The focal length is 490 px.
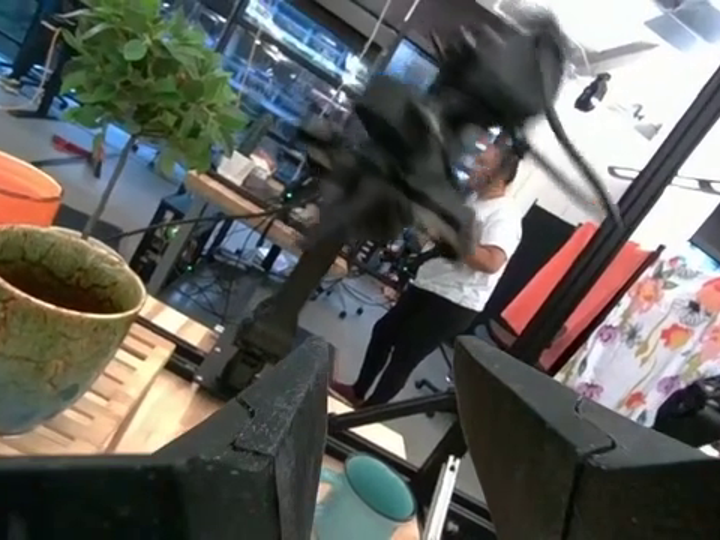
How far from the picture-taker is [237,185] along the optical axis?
2569mm

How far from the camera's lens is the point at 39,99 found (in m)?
4.596

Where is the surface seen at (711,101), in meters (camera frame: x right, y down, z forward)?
(0.512, -0.246, 0.714)

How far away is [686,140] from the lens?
72.7 cm

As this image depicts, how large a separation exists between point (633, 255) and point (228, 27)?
14.062 feet

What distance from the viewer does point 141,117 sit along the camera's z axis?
588 millimetres

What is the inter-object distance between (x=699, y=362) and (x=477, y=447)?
3707 millimetres

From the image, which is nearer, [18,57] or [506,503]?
[506,503]

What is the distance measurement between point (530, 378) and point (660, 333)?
404.8cm

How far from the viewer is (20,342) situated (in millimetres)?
262

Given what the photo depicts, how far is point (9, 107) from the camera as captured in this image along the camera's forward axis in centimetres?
428.6

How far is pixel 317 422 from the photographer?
86 mm

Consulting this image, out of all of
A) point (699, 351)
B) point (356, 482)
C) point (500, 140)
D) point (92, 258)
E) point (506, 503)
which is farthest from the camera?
point (699, 351)

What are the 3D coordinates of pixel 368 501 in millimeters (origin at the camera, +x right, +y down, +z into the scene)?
(10, 298, 618)

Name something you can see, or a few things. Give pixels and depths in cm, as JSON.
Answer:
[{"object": "brown mug", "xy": [35, 324], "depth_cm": 26.1}]

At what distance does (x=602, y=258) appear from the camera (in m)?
0.781

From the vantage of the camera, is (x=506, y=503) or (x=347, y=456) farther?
(x=347, y=456)

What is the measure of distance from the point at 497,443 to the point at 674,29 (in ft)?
14.985
